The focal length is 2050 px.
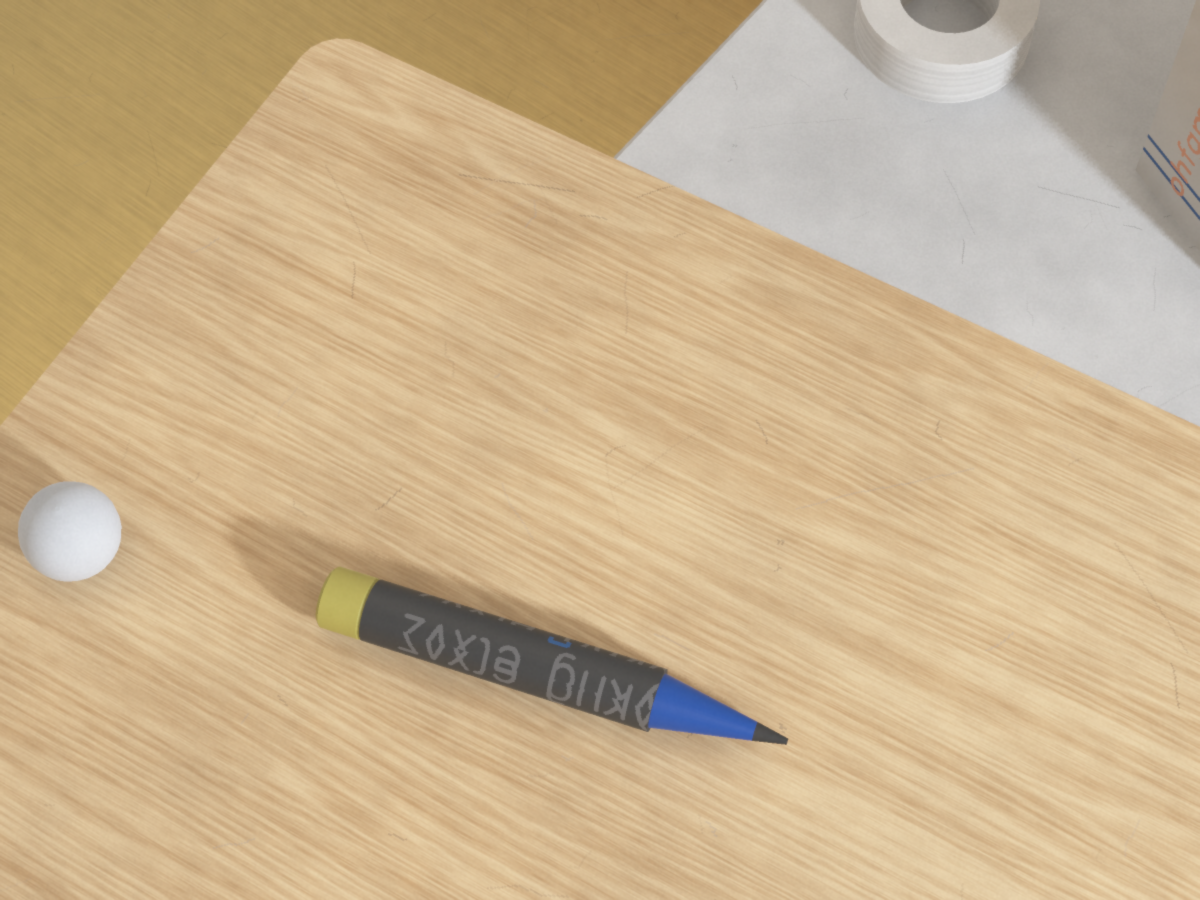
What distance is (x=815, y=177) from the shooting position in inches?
25.25

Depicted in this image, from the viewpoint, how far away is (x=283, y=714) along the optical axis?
55.8 cm

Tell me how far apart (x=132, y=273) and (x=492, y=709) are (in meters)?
0.182

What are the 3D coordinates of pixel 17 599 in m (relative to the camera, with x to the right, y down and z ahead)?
(-0.163, 0.042, 0.576)

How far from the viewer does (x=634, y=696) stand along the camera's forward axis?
0.541 meters

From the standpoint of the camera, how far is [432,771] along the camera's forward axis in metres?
0.550

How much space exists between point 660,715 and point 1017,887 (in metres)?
0.102

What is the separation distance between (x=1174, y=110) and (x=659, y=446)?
18.1 cm

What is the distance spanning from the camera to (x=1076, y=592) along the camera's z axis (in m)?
0.572

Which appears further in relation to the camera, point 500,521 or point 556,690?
point 500,521

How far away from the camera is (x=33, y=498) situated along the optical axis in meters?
0.564

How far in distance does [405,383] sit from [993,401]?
0.173 metres

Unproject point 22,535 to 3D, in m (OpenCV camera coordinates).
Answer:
(-0.158, 0.023, 0.561)

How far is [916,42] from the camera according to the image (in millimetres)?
642

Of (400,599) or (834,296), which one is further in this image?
(834,296)

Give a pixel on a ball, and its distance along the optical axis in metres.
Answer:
[69,531], 0.556 metres

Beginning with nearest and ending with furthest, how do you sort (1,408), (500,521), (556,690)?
(556,690) → (500,521) → (1,408)

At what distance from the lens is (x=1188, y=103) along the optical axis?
0.596 m
